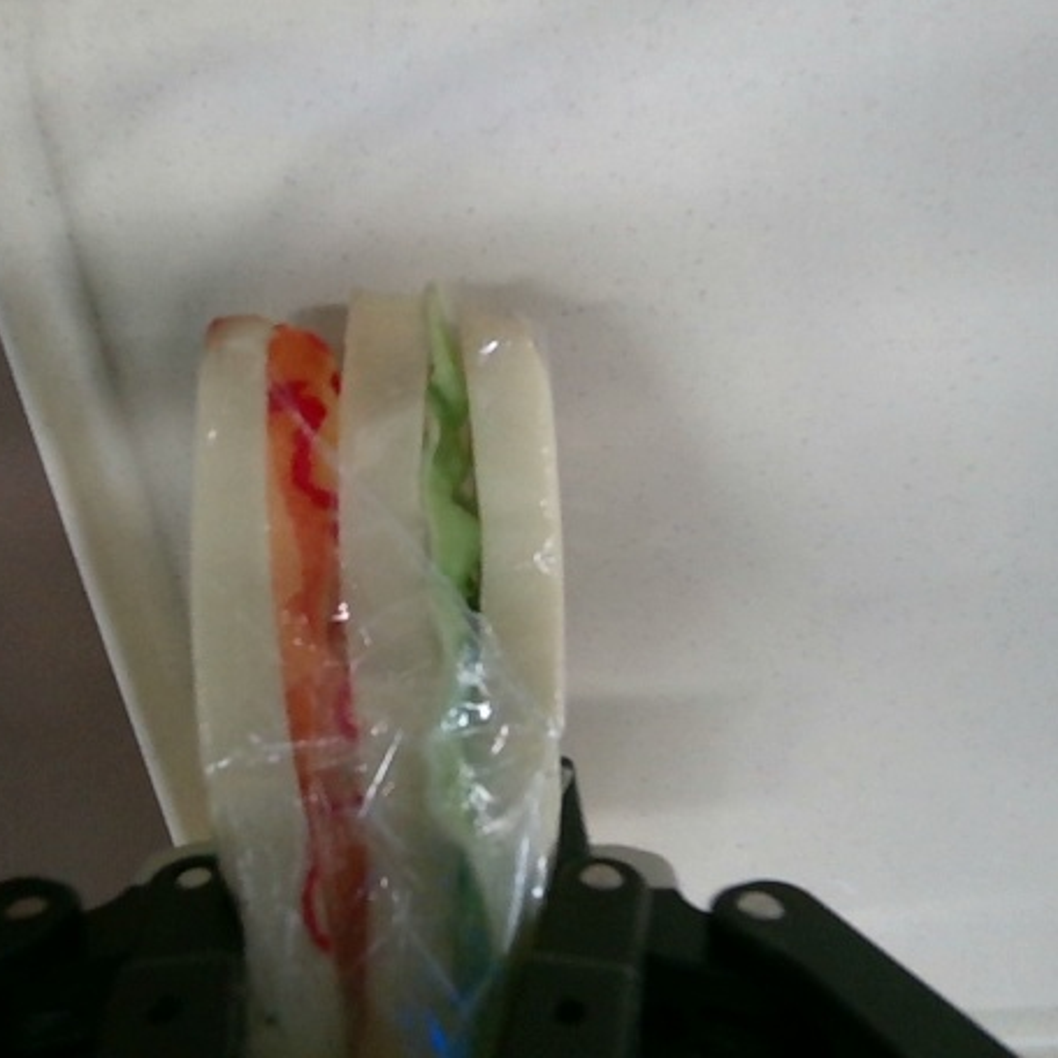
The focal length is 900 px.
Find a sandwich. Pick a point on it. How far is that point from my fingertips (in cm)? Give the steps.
Where the fingertips would meet: pixel (426, 801), depth ≈ 16.3 cm
Sandwich: pixel (381, 571), depth ≈ 11.3 cm
Forward = object depth − fingertip depth = 11.3 − 16.3 = -5.0 cm
Right of the fingertips ≈ -0.2 cm
Down from the fingertips ≈ -4.5 cm
Straight-line distance = √(forward² + right² + down²) = √((-5.0)² + (-0.2)² + (-4.5)²) = 6.7 cm
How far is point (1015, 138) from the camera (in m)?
0.137
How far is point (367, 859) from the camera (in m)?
0.105
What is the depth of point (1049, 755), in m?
0.182
